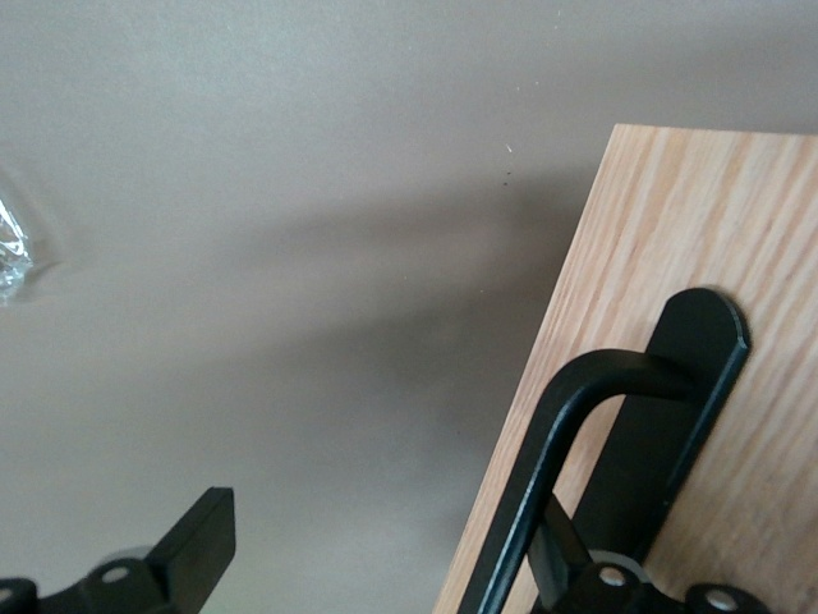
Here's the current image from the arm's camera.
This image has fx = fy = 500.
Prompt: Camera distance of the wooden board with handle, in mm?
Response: 149 millimetres

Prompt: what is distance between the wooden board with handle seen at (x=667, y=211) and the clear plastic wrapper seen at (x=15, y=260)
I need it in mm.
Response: 364 millimetres

